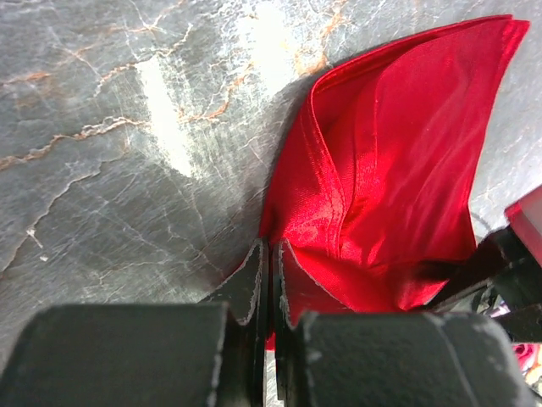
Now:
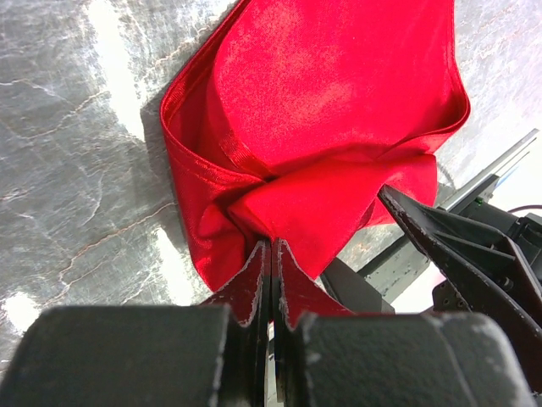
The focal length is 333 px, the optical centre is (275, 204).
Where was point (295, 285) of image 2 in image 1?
on the gripper
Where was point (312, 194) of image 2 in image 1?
hidden
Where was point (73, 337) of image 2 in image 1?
on the gripper
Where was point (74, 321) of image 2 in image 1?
on the gripper
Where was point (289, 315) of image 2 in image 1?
on the gripper
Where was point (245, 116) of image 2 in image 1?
hidden
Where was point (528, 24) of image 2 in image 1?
out of view
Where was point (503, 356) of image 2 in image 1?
on the gripper
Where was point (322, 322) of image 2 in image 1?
on the gripper
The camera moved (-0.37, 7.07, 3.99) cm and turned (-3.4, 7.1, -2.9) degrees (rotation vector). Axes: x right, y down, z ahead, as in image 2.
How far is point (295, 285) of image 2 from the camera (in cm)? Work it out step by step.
Match in image 1: it moves with the camera, so can't triangulate
Depth ≈ 9.2 cm
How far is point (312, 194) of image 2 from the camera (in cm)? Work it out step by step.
Match in image 1: hidden, so can't triangulate
Depth ≈ 16.9 cm
